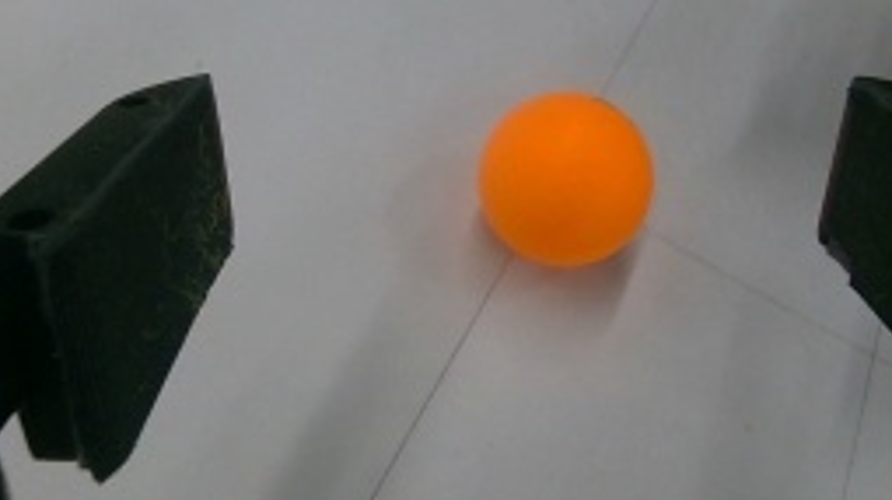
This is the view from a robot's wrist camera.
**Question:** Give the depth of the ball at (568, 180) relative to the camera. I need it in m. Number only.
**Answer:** 0.159

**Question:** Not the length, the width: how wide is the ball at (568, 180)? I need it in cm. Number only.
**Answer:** 3.8

